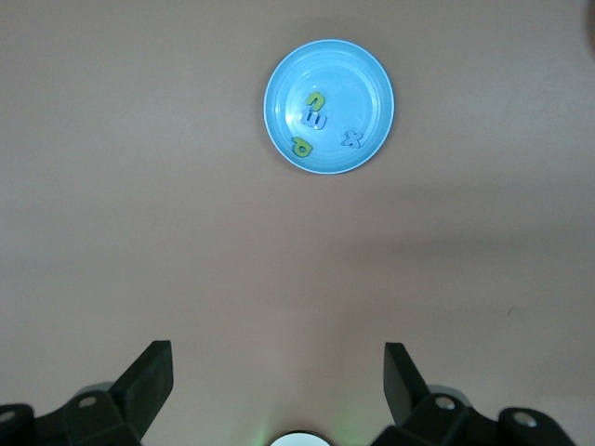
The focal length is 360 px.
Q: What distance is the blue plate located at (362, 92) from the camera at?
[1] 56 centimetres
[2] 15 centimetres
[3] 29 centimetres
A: 1
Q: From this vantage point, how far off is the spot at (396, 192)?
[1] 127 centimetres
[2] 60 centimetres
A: 2
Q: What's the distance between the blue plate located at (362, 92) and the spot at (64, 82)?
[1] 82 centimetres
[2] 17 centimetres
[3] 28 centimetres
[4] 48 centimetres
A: 4
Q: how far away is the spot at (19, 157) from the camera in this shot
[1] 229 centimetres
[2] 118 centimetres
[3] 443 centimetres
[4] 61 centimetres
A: 4
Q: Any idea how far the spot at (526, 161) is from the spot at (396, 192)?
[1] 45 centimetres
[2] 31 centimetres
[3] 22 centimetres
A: 3
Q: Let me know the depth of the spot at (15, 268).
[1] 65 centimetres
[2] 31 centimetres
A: 1
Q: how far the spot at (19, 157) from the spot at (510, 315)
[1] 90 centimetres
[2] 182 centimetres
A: 1
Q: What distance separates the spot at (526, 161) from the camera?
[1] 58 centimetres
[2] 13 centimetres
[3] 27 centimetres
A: 1
